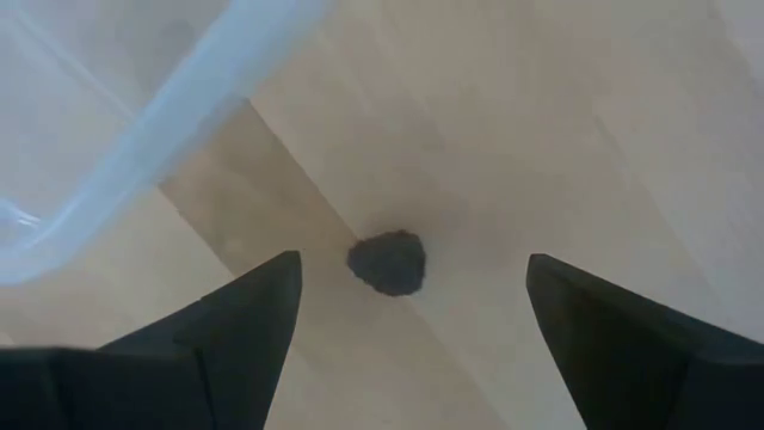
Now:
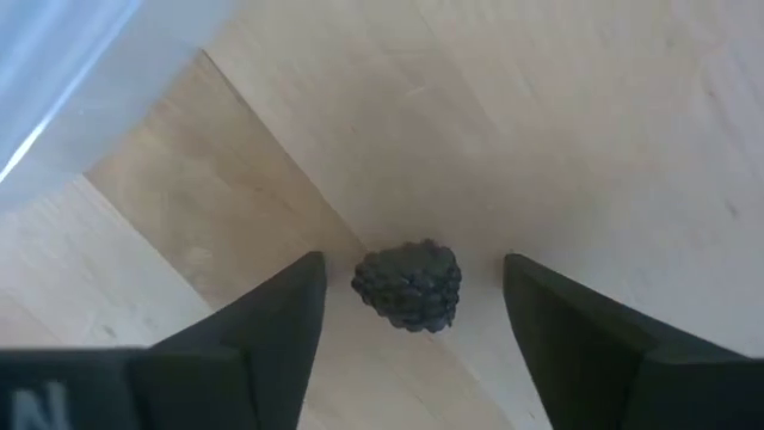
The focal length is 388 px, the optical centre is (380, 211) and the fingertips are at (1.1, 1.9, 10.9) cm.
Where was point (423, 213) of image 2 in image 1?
[397, 211]
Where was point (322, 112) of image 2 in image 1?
[327, 144]
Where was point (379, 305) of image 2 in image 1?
[367, 277]
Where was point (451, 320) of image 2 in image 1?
[420, 287]
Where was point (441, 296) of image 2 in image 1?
[413, 270]
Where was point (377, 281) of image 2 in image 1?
[366, 260]
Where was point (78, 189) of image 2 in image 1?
[154, 197]
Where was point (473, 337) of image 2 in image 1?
[435, 299]
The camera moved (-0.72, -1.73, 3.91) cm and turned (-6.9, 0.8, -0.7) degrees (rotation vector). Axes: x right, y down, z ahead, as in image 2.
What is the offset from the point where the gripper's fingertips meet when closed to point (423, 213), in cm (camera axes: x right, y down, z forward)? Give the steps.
Same point in image 1: (397, 211)
Lens distortion: small
Corrected for the turn = (397, 211) rotated by (6.9, -0.8, 0.7) degrees = (392, 164)
Disparity in y = 164 - 213 = -49 px
Pixels from centre = 164 - 211 = -47 px
Depth = (focal length * move down - pixels from centre * move ahead) / disparity = (388 * (-1.73) - (-47) * 3.91) / (-49) = (-671.24 - (-183.77)) / (-49) = -487.47 / (-49) = 9.9 cm
Right of the camera = (x - centre x) * depth / focal length = (423 - 380) * 9.9 / 388 = 1.1 cm
Down from the camera = (y - centre y) * depth / focal length = (213 - 211) * 9.9 / 388 = 0.1 cm
Offset = (right, down, depth) - fingertips = (1.1, 0.1, 9.9) - (1.1, 1.9, 10.9) = (0.0, -1.8, -1.0) cm
Between the fingers? no
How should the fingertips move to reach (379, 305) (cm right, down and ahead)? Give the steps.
Same point in image 1: (367, 277)
Lens distortion: small
Corrected for the turn = (367, 277) rotated by (6.9, -0.8, 0.7) degrees = (361, 229)
Disparity in y = 229 - 305 = -76 px
Pixels from centre = 229 - 211 = 18 px
Depth = (focal length * move down - pixels from centre * move ahead) / disparity = (388 * (-1.73) - 18 * 3.91) / (-76) = (-671.24 - 70.38) / (-76) = -741.62 / (-76) = 9.8 cm
Right of the camera = (x - centre x) * depth / focal length = (379 - 380) * 9.8 / 388 = 0.0 cm
Down from the camera = (y - centre y) * depth / focal length = (305 - 211) * 9.8 / 388 = 2.4 cm
Offset = (right, down, depth) - fingertips = (0.0, 2.4, 9.8) - (1.1, 1.9, 10.9) = (-1.1, 0.5, -1.1) cm
Between the fingers? yes
